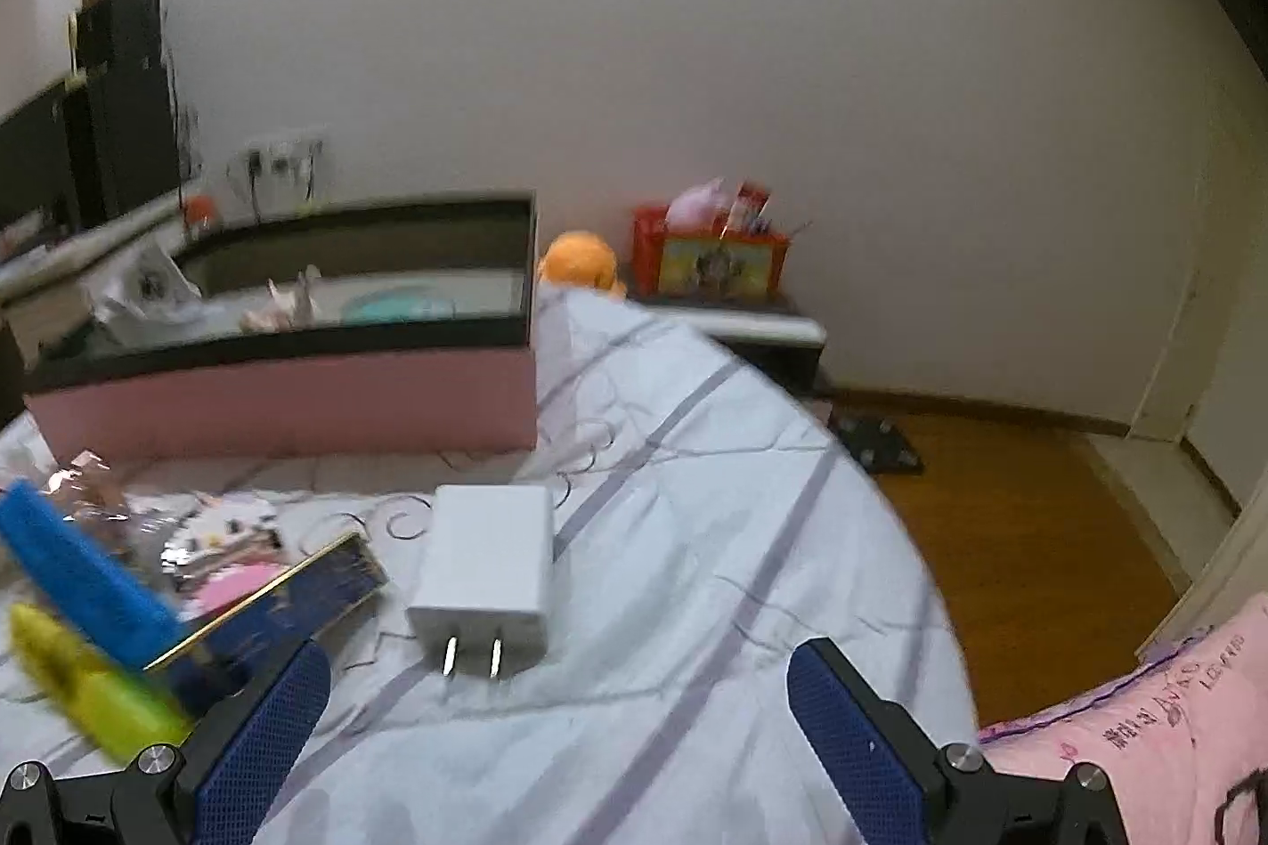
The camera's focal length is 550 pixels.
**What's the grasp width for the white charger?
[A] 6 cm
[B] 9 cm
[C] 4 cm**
[C]

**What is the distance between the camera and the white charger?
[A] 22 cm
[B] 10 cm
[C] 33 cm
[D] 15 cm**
[D]

